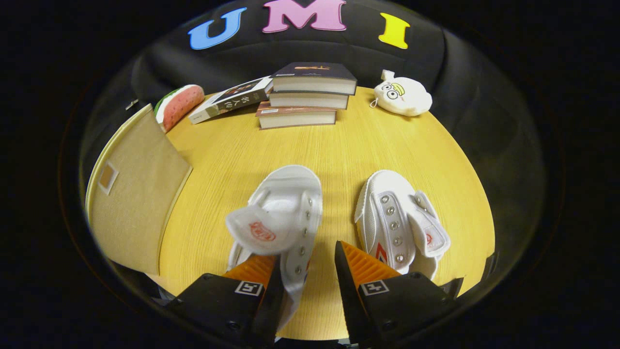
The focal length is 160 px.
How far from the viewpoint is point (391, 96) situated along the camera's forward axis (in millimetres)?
338

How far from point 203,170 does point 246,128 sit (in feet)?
0.480

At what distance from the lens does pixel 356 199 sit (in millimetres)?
219

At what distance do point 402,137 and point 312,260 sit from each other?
0.335 m

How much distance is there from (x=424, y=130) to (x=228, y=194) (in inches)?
19.14

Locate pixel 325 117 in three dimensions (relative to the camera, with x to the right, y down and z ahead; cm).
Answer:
(2.3, -15.5, 31.2)

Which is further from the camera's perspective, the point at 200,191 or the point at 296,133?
the point at 296,133

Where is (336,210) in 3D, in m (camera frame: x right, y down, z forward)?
(0.030, 0.046, 0.209)

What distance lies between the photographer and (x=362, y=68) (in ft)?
1.709

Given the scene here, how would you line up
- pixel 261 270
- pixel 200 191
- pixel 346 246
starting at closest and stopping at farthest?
pixel 261 270
pixel 346 246
pixel 200 191

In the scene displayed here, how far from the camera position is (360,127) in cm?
32.5

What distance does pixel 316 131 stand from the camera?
31.2 centimetres

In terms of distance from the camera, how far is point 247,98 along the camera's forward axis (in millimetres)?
305

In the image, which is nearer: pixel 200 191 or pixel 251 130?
pixel 200 191

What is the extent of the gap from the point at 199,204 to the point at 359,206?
245 mm

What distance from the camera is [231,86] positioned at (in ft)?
1.836

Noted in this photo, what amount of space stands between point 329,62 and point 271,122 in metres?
0.522

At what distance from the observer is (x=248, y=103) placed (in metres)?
0.320

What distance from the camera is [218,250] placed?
6.63 inches

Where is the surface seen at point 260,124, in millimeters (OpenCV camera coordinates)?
(-123, -148, 327)

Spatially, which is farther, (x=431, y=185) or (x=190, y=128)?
(x=190, y=128)

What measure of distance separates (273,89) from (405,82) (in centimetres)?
37.3

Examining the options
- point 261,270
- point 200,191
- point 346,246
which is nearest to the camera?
point 261,270
